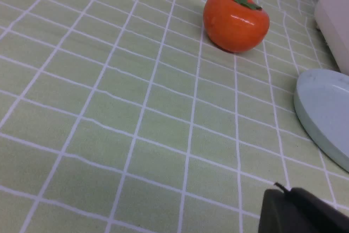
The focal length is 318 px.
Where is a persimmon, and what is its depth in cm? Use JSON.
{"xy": [234, 25], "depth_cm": 37.2}
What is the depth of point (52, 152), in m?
0.224
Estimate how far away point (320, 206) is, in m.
0.101
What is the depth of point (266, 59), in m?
0.434
